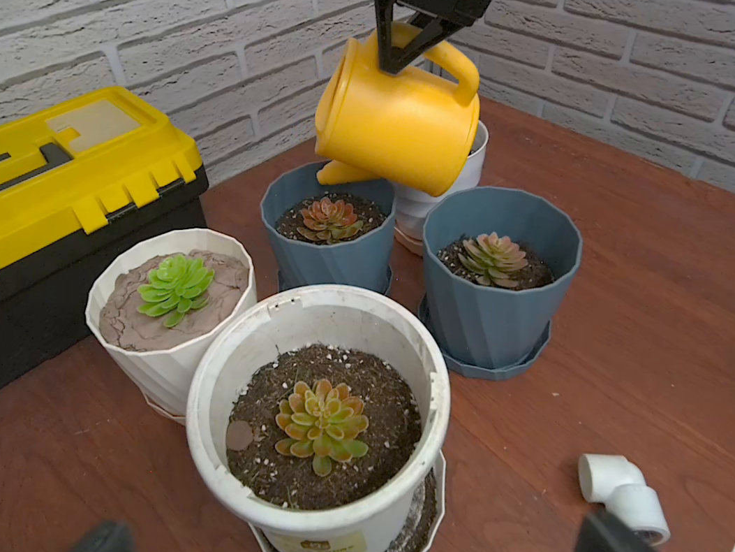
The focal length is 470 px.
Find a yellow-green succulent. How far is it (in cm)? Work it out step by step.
Location: (320, 419)
Edges: (280, 427), (367, 427)
Size in the image = 367 - 280 = 87 px
Actual size ≈ 5.7 cm
Depth = focal length × actual size / size in the image = 470 × 5.7 / 87 = 30.8 cm
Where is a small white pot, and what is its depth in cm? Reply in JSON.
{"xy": [157, 369], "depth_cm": 36.3}
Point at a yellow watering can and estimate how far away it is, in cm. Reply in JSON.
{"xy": [394, 125], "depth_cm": 37.1}
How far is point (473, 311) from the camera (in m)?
0.40
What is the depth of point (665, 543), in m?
0.36
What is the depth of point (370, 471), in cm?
30.8
